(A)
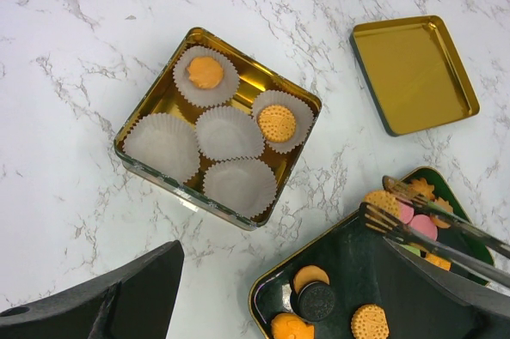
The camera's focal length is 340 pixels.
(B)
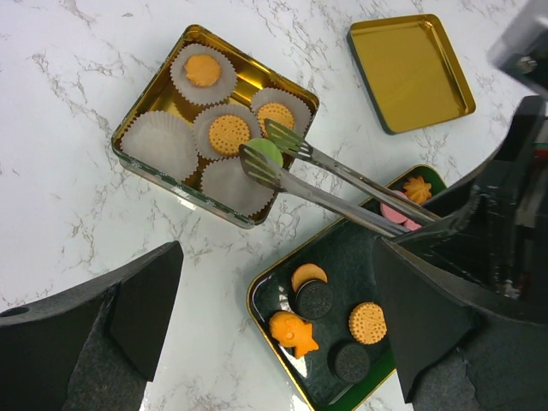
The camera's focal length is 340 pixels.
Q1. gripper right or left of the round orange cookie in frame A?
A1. left

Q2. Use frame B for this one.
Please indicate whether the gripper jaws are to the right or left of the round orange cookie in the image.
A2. left

